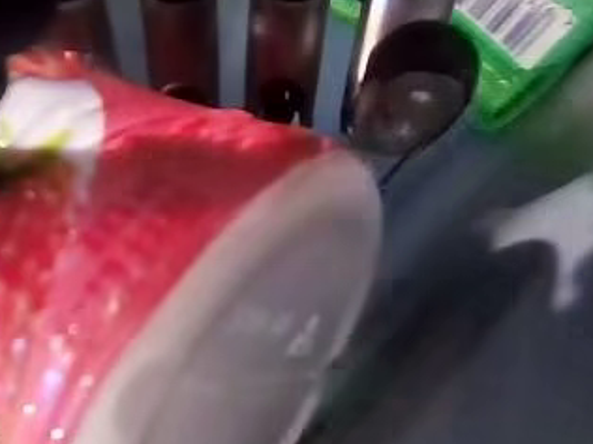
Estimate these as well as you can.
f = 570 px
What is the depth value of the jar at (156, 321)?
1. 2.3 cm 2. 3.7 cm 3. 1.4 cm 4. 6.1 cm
4.
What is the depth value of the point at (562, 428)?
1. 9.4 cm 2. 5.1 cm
1.
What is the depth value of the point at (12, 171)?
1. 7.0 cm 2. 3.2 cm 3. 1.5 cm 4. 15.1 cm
1.
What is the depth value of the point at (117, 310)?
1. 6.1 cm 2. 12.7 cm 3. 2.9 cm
1.
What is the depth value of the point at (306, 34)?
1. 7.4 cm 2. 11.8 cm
2.
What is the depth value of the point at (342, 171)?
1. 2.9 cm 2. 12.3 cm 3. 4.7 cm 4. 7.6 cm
4.
